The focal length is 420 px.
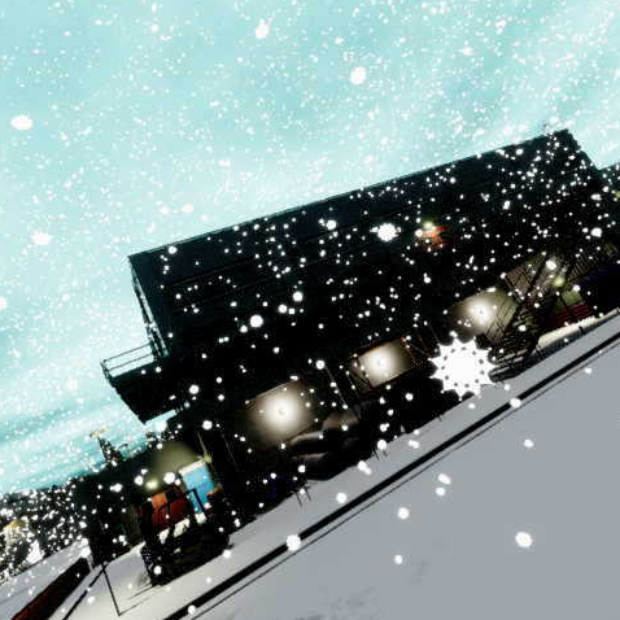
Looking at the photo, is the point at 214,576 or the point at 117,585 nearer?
the point at 214,576

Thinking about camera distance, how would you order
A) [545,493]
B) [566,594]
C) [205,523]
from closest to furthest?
[566,594], [545,493], [205,523]

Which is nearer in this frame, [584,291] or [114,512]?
[584,291]

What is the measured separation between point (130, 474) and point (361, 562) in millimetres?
23693

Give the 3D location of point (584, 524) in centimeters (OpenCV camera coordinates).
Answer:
(378, 296, 591)

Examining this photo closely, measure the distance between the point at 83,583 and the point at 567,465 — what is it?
23.0 meters

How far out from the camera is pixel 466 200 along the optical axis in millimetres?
32899

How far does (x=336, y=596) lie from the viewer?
730 centimetres

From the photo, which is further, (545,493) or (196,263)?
(196,263)

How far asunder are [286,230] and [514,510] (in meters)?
22.7

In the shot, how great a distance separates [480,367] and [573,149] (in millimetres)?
47402

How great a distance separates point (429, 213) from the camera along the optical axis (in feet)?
104

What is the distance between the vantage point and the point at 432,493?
9990mm

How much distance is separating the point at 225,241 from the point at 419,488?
1942cm

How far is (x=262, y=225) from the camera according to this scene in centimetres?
2696

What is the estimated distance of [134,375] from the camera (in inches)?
739

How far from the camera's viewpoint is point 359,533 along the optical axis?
382 inches

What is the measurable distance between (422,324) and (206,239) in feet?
49.6

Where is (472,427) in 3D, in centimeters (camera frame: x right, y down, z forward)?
(517, 373, 1352)

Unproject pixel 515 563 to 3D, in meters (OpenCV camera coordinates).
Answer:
(2.78, 3.44, 5.78)

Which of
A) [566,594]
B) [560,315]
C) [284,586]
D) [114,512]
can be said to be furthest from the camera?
[560,315]

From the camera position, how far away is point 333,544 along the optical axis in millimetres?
9853

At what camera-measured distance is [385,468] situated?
1335 cm
